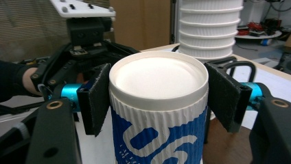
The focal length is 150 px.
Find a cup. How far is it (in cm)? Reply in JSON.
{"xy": [159, 112], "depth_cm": 7.3}
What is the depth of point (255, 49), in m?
2.27
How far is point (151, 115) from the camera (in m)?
0.07
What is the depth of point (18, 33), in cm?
202.1
